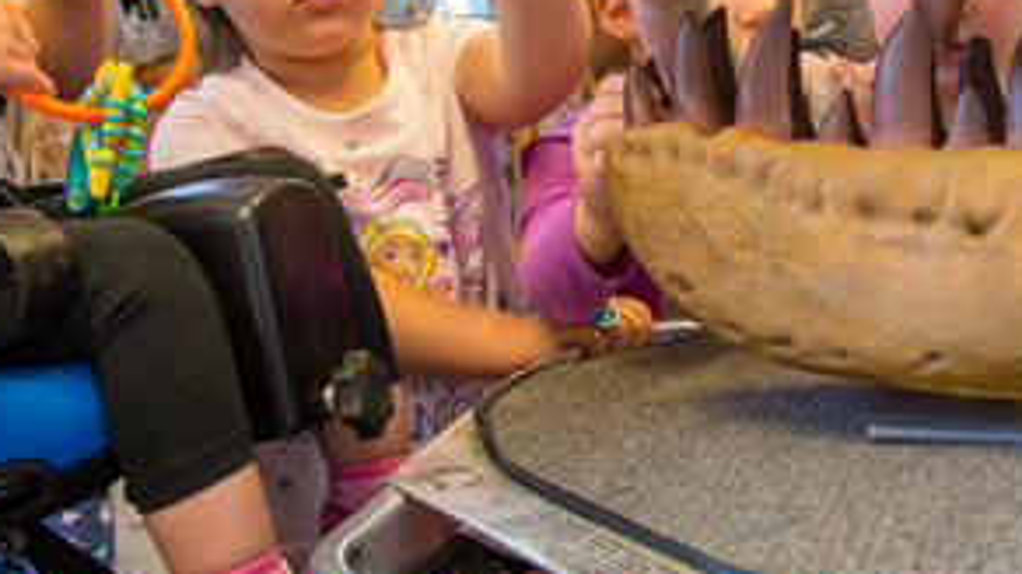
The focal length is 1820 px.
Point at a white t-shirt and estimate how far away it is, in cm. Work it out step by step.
Location: (383, 176)
Edges: (243, 61), (526, 309)
Span in the image = √((526 − 243)² + (309 − 61)²) = 376 px
True span ≈ 29.2 cm
Distance = focal length × true span / span in the image = 1820 × 29.2 / 376 = 141.3 cm
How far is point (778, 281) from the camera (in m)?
0.867
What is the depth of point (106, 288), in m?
1.027
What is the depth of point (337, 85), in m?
1.430
